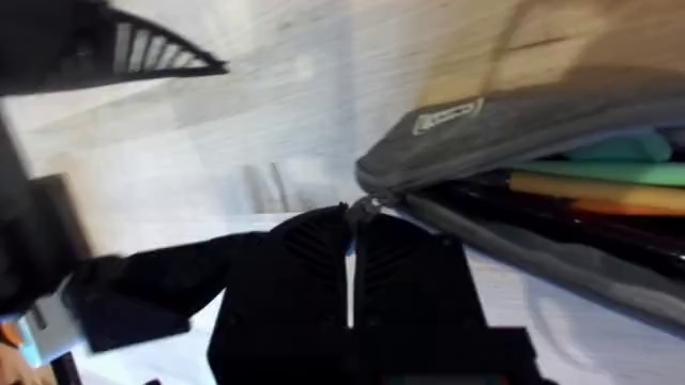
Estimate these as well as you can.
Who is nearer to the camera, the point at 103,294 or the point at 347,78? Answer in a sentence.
Between the point at 103,294 and the point at 347,78, the lens is nearest to the point at 103,294.

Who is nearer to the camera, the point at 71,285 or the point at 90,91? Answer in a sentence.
Between the point at 71,285 and the point at 90,91, the lens is nearest to the point at 71,285.

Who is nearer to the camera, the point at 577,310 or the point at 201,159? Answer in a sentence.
Between the point at 577,310 and the point at 201,159, the lens is nearest to the point at 577,310.

